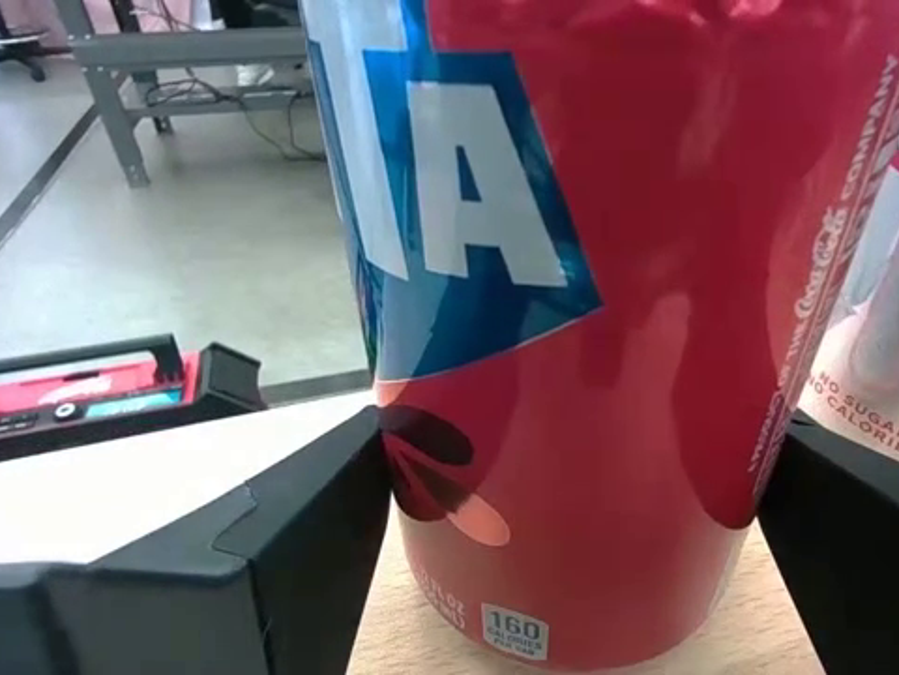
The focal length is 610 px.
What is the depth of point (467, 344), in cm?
6.4
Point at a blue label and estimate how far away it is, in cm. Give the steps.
Position in the image: (482, 282)
Endpoints: (391, 49), (493, 353)
Size in the image = √((493 - 391)² + (353 - 49)²) = 321 px
Physical size ≈ 3.0 cm
Distance = focal length × physical size / size in the image = 610 × 3.0 / 321 = 5.7 cm
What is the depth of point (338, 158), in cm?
6.6
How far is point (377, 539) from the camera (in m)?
0.090
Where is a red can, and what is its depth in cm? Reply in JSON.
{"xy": [611, 156], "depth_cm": 4.9}
